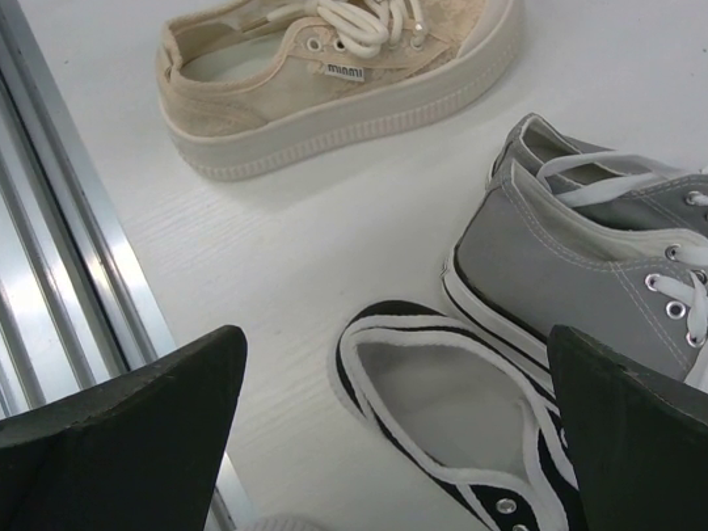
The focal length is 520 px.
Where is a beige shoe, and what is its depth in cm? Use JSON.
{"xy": [290, 72], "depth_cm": 28.8}
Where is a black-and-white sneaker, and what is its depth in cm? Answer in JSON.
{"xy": [473, 418], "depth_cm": 29.8}
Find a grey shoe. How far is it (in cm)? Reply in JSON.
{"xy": [660, 294], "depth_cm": 24.3}
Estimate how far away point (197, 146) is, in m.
0.31
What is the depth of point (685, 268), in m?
0.25
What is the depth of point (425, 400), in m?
0.30
